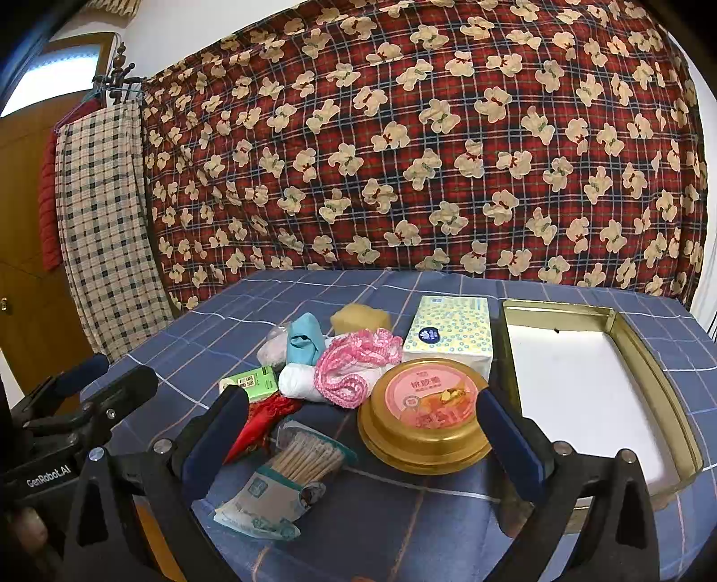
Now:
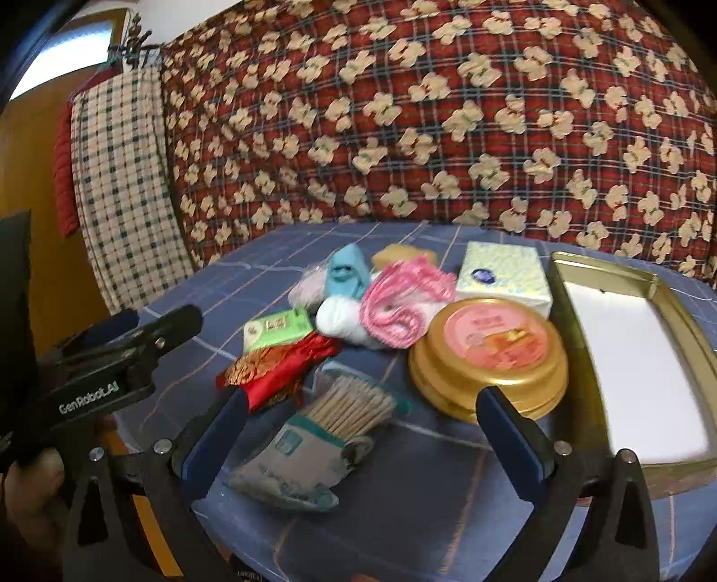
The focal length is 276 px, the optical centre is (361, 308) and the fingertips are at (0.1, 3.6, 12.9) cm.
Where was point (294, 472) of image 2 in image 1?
[263, 510]
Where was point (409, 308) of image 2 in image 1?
[353, 376]
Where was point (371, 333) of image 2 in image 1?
[324, 395]
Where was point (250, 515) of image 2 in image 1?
[232, 542]
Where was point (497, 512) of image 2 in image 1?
[435, 543]
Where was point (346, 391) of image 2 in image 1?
[302, 446]
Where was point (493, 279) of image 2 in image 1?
[438, 337]
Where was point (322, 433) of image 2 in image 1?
[283, 480]
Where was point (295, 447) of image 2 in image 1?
[263, 491]
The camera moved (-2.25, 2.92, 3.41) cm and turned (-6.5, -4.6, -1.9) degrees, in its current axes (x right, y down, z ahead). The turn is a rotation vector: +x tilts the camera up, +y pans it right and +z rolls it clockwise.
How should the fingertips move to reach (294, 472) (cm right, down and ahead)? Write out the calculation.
Same point in image 1: (263, 510)
Lens distortion: too large to triangulate
Depth by eye: about 12.4 cm
Right of the camera: about -3.6 cm
Down from the camera: about 8.7 cm
From the fingertips = (right, down, depth) - fingertips = (-3.6, 8.7, 12.4) - (0.1, 3.6, 12.9) = (-3.7, 5.1, -0.5) cm
Would closing now pinch that exact spot? no
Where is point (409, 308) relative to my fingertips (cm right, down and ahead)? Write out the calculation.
Same point in image 1: (353, 376)
Lens distortion: small
Without the rotation = (353, 376) rotated by (6.5, 4.6, 1.9) degrees = (373, 344)
Parallax in x = 373 - 409 = -36 px
Pixels from centre = 373 - 361 = 12 px
Depth = (focal length * move right - pixels from centre * move ahead) / parallax = (276 * (-2.25) - 12 * 3.41) / (-36) = (-621 - 40.92) / (-36) = -661.92 / (-36) = 18.4 cm
Right of the camera = (x - centre x) * depth / focal length = (409 - 361) * 18.4 / 276 = 3.2 cm
Down from the camera = (y - centre y) * depth / focal length = (308 - 308) * 18.4 / 276 = 0.0 cm
From the fingertips = (right, down, depth) - fingertips = (3.2, 0.0, 18.4) - (0.1, 3.6, 12.9) = (3.1, -3.6, 5.5) cm
Would closing now pinch that exact spot? no
